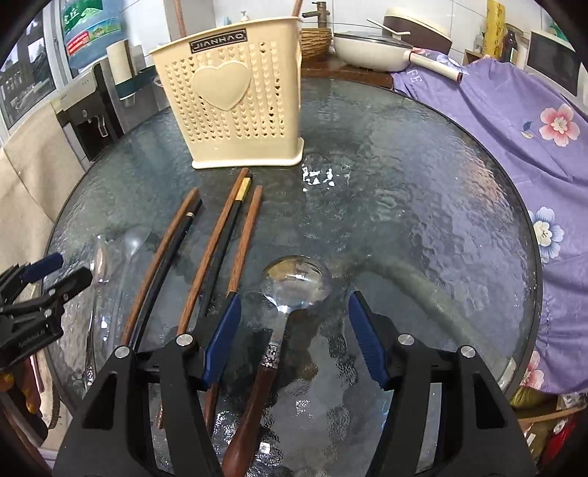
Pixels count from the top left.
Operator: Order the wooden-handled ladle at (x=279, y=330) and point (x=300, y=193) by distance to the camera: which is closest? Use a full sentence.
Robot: Of the wooden-handled ladle at (x=279, y=330) and point (x=300, y=193), the one in front from the camera's view is the wooden-handled ladle at (x=279, y=330).
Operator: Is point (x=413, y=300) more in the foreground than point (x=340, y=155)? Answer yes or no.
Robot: Yes
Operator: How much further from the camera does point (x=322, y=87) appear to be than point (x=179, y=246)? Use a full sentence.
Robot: Measured from the camera, point (x=322, y=87) sits behind point (x=179, y=246) by 24.9 cm.
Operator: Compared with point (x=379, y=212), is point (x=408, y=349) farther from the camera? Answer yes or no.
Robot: No
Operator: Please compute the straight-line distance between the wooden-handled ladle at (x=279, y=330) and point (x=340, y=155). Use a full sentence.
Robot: Going straight from the wooden-handled ladle at (x=279, y=330) to point (x=340, y=155) covers 20.3 cm.
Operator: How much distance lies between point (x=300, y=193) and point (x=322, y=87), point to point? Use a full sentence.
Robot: The distance from point (x=300, y=193) to point (x=322, y=87) is 37.4 cm.
